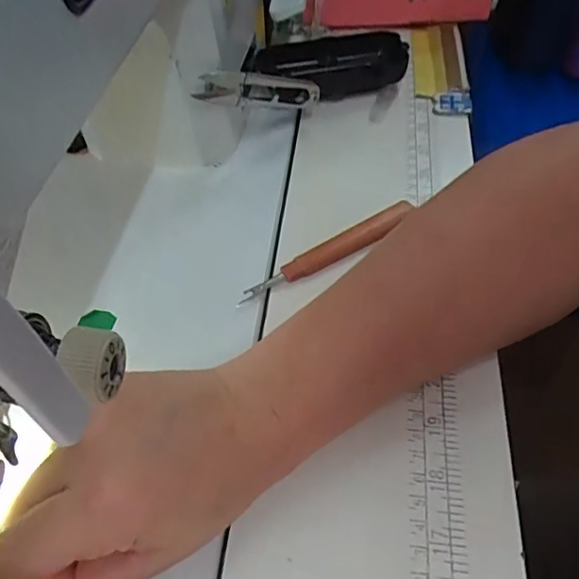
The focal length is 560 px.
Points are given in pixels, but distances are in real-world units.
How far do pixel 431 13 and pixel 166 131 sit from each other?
0.270 m

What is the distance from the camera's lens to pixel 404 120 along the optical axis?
41.8cm

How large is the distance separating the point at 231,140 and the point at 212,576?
0.274m

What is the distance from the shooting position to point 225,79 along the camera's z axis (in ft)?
1.131

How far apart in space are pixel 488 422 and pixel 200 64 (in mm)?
248

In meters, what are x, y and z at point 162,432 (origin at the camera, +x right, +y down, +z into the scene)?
(-0.045, 0.051, 0.202)

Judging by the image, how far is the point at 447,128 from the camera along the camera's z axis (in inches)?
15.90

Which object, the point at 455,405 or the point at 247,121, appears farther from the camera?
the point at 247,121

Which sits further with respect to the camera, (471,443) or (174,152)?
(174,152)

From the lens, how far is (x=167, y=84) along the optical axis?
33.4 centimetres

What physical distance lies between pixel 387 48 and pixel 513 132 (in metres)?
0.387

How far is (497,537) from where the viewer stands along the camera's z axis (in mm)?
230

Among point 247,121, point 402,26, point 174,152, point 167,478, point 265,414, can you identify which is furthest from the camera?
point 402,26

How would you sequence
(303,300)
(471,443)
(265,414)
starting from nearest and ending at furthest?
(265,414) → (471,443) → (303,300)

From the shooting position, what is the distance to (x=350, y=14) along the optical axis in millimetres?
503

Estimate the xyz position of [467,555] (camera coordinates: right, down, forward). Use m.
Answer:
(0.071, 0.107, 0.226)

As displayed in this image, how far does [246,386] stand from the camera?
234mm

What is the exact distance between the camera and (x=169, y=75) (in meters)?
0.328

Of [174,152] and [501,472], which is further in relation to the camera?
[174,152]

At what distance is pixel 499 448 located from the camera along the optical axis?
0.827 feet

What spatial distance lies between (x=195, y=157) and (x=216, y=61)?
0.069 meters

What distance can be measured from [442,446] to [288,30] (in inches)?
15.73

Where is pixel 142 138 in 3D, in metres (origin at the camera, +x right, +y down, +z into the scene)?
(-0.095, -0.098, 0.367)
